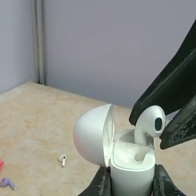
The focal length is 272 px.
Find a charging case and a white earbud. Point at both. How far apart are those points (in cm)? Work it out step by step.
Charging case: at (132, 187), depth ≈ 11.9 cm
White earbud: at (149, 122), depth ≈ 12.6 cm
Offset in the image plane ≈ 3.0 cm
Depth offset = 12.6 − 11.9 = 0.7 cm
Total distance = √(offset in the image plane² + depth offset²) = √(3.0² + 0.7²) = 3.1 cm
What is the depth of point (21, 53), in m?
0.846
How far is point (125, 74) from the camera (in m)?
0.840
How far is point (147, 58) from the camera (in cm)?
79.2
